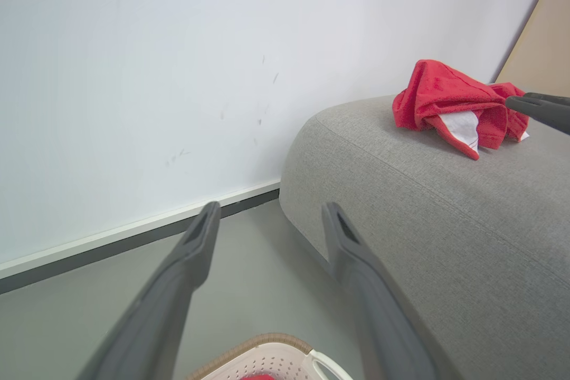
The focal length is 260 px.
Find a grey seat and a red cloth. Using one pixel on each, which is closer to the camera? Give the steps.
Grey seat: pixel (483, 228), depth ≈ 28.6 cm
Red cloth: pixel (443, 91), depth ≈ 33.6 cm
Depths: 28.6 < 33.6
Answer: grey seat
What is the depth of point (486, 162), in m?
0.336
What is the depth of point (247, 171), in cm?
63.4
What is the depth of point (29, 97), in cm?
32.8
